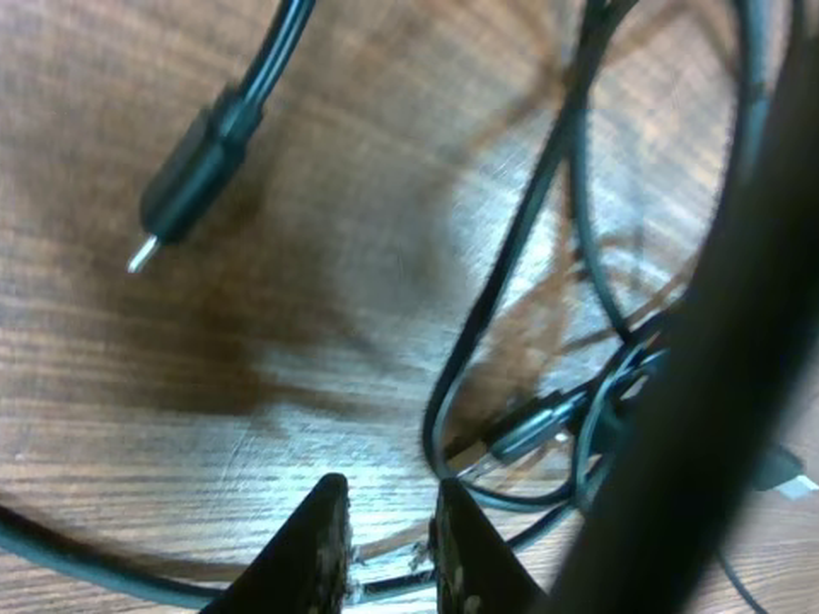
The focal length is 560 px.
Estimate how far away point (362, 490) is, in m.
0.124
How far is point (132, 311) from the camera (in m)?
0.083
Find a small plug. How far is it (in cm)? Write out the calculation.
Pixel: (190, 179)
Endpoints: (128, 268), (246, 101)
Size in pixels = √((246 - 128)² + (268 - 101)²) = 204 px
Actual size ≈ 3.0 cm
Distance = focal length · actual size / size in pixels = 560 · 3.0 / 204 = 8.2 cm
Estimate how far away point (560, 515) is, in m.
0.173
